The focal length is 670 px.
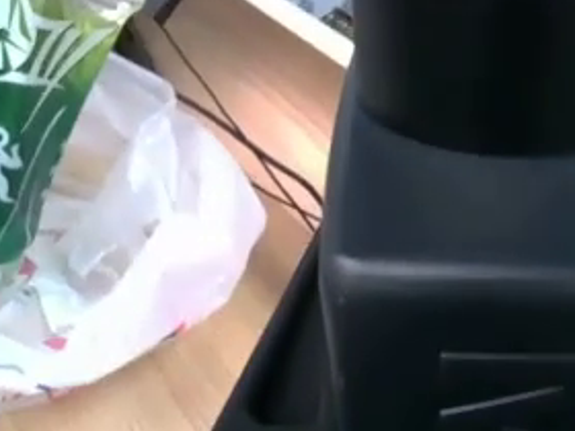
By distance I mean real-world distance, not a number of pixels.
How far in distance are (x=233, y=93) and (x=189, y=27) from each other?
101 mm

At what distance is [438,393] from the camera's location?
6.0 centimetres

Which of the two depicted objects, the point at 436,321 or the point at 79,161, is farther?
the point at 79,161

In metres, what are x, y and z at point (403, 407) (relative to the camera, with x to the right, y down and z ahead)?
(0.011, 0.018, 0.061)

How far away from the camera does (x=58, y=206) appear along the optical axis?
38.8 cm

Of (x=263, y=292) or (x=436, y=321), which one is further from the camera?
(x=263, y=292)

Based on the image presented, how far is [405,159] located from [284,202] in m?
0.59

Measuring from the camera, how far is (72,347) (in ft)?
0.83

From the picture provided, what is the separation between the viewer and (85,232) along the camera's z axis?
1.217 ft

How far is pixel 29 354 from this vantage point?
24.7 centimetres

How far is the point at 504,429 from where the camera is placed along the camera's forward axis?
0.200ft

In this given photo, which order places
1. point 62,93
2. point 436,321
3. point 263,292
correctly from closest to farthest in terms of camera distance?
point 436,321, point 62,93, point 263,292

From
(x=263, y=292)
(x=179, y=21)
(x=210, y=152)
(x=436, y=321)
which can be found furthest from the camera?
(x=179, y=21)

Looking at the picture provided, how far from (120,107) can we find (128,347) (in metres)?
0.20

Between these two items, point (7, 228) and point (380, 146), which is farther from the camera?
point (7, 228)

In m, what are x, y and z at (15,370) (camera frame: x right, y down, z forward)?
(-0.088, 0.052, 0.244)

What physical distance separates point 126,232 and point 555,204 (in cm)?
32.1

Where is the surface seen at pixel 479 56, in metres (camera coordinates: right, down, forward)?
(0.018, -0.015, 0.060)

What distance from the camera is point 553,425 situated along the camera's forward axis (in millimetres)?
60

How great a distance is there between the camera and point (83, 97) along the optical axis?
0.33 m

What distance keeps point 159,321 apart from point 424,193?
0.25 m

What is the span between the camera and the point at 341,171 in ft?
0.22

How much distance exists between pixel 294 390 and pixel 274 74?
2.122ft
